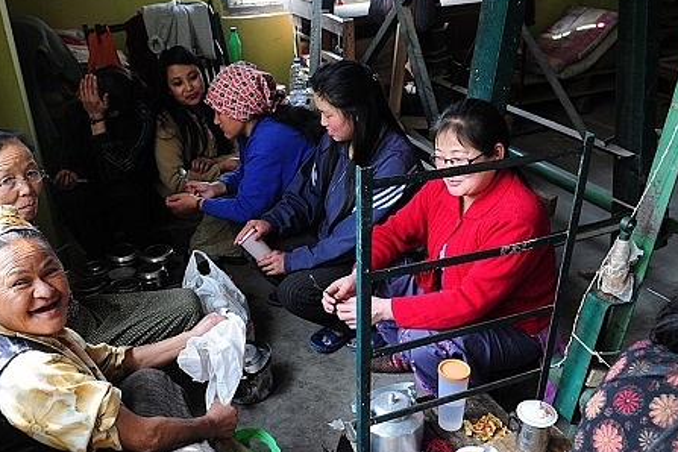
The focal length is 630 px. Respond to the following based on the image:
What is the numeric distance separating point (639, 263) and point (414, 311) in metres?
0.73

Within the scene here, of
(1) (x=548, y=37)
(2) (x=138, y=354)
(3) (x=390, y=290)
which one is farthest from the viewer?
(1) (x=548, y=37)

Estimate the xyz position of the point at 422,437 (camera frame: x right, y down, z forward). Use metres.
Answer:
(0.28, 0.71, 2.09)

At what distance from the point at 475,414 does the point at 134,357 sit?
1.25 m

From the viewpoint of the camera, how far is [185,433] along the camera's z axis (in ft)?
6.04

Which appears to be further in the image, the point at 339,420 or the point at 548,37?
the point at 548,37

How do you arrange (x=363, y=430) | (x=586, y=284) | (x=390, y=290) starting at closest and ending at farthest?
(x=363, y=430) < (x=390, y=290) < (x=586, y=284)

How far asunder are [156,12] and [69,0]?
910 millimetres

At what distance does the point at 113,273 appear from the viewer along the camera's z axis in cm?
325

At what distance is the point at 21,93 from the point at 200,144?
1011 millimetres

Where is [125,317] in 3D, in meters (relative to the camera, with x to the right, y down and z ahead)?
(-0.90, 0.39, 2.59)

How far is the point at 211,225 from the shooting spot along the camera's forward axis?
370 cm

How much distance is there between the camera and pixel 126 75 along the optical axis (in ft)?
12.5

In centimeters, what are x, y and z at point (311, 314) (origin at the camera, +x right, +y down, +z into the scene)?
(-13, 43, 304)

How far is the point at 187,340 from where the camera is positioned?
233 centimetres

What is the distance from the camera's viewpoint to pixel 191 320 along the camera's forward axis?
266 cm

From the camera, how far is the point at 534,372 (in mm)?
2166

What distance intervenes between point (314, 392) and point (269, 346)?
0.36 metres

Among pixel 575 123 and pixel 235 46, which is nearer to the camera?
pixel 575 123

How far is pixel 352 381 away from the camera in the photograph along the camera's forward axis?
2.88 m

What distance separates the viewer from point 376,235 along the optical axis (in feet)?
8.70

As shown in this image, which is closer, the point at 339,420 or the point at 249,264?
the point at 339,420

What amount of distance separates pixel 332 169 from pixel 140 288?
1156 millimetres
